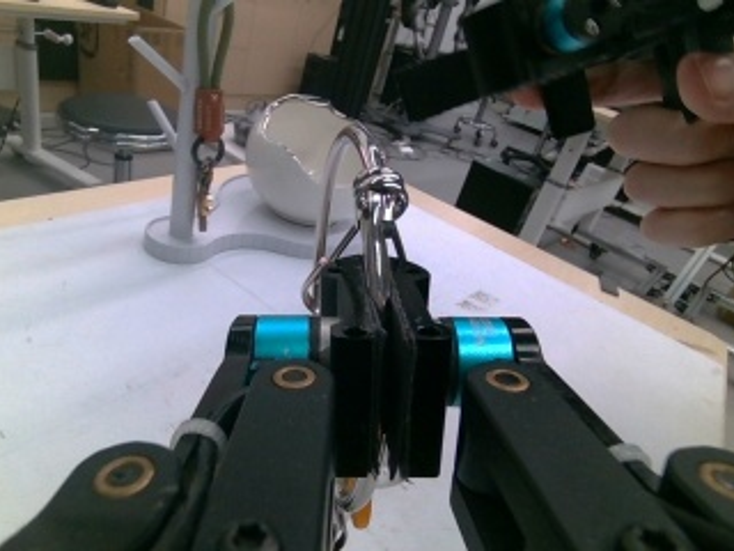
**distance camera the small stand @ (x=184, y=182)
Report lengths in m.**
0.378m.

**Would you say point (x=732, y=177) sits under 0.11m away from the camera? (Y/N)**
N

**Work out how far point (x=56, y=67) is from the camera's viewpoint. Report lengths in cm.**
Depth: 216.9cm.

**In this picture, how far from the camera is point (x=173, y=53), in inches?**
Depth: 80.7in.

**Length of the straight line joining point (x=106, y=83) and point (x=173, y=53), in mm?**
Estimated: 356mm.

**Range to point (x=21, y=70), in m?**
I'd estimate 1.602m.

